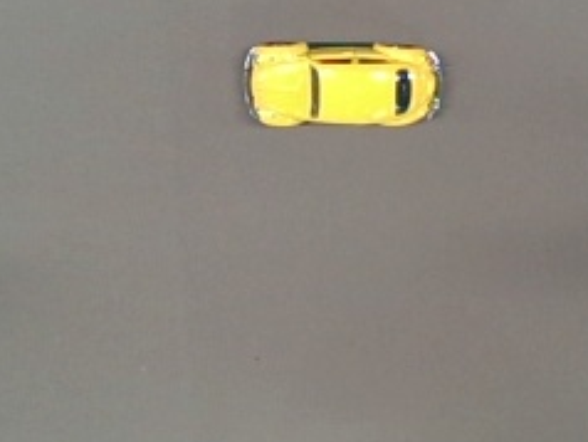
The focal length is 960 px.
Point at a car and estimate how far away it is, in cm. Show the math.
Pixel: (342, 87)
Edges: (245, 85), (441, 85)
Span in pixels = 441 - 245 = 196 px
Real span ≈ 11.1 cm
Depth = focal length · real span / span in pixels = 960 · 11.1 / 196 = 54.4 cm
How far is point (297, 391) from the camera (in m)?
0.63
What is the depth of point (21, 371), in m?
0.62
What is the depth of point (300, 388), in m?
0.63
